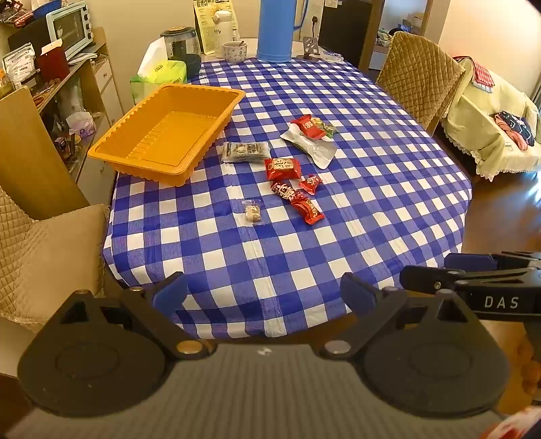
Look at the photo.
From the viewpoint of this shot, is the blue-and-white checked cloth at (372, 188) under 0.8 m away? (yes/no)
yes
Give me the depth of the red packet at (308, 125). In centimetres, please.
49.0 cm
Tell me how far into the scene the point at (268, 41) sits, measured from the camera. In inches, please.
28.8 in
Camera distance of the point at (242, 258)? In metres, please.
0.331 m
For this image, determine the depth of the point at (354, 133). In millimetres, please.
533 mm
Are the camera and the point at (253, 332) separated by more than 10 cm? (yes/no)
yes
